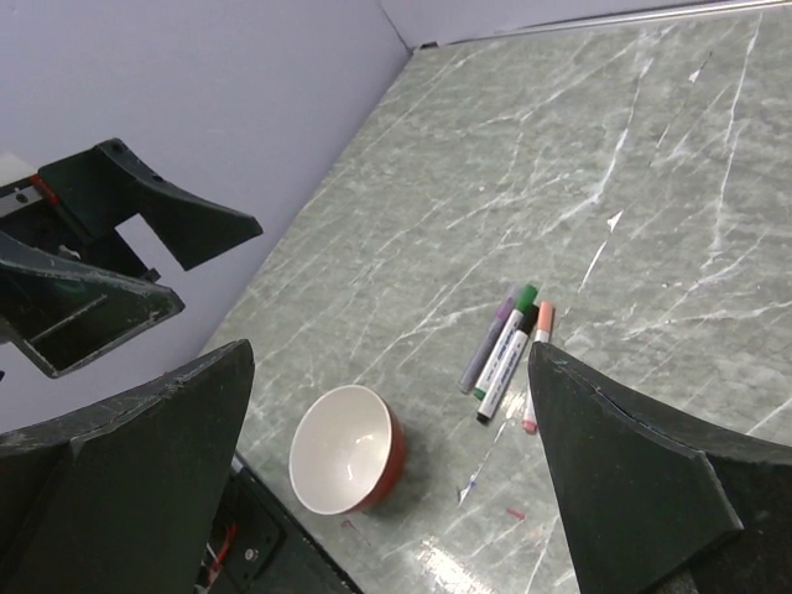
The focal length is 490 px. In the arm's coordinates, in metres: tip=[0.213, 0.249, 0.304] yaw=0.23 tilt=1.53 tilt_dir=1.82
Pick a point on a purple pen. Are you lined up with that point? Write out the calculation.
Purple pen: pixel (479, 358)
Going straight down, the gripper lands at: (620, 528)
Offset right in the picture ≈ -0.093 m
Offset up in the picture ≈ 0.165 m
Picture right, in the arm's axes = (cos(yaw), sin(yaw)) = (cos(0.23), sin(0.23)) = (0.974, 0.228)
Picture up, in the arm's axes = (-sin(yaw), cos(yaw)) = (-0.228, 0.974)
Move = offset right · picture right + offset up · picture up = -0.093 · (0.974, 0.228) + 0.165 · (-0.228, 0.974) = (-0.128, 0.140) m
New position = tip + move = (0.213, 0.249) + (-0.128, 0.140) = (0.085, 0.389) m
Distance to move = √((-0.128)² + 0.140²) = 0.190 m
Lined up (within 0.02 m)? 0.190 ≥ 0.02, so no
